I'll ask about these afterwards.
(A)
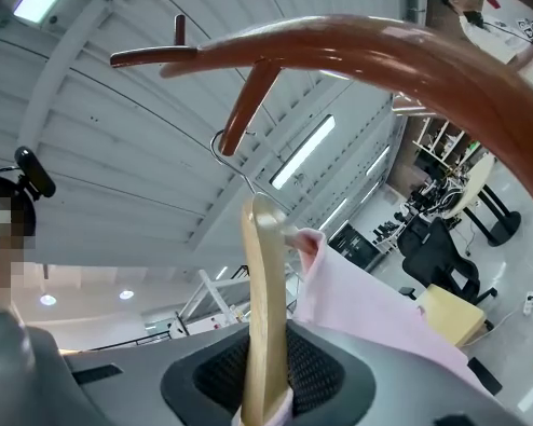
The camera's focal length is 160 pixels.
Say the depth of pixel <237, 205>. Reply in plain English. The scene depth at pixel <237, 205> is 8.0 feet.
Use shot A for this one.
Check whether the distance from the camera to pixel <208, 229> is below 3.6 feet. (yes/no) no
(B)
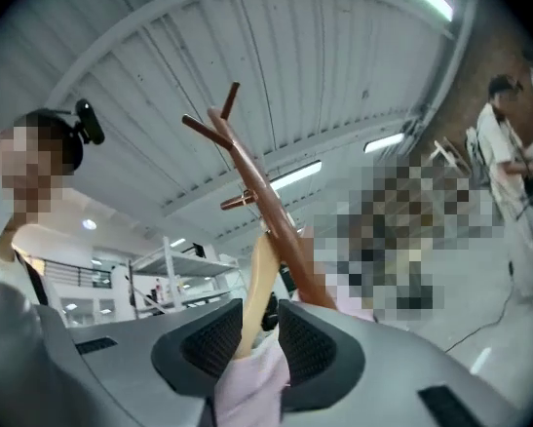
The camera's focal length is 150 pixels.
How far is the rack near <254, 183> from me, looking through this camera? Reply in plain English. The camera sees the rack near <254, 183> at a depth of 0.7 feet.
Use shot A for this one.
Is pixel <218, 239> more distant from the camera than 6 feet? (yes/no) yes
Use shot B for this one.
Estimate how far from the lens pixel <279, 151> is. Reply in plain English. Pixel <279, 151> is at a depth of 6.9 feet.
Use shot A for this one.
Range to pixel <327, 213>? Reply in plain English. The camera sees pixel <327, 213> at a depth of 15.3 feet.
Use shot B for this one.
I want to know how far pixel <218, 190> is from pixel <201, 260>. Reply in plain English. A straight line from pixel <218, 190> to pixel <201, 260> would be 3.3 feet long.
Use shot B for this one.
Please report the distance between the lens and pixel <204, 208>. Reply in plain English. The camera sees pixel <204, 208> at a depth of 8.3 feet.
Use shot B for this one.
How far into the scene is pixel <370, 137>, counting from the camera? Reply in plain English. The camera sees pixel <370, 137> at a depth of 8.3 feet.
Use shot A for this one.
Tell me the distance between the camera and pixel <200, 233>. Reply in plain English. Looking through the camera, pixel <200, 233> is about 6.9 feet away.
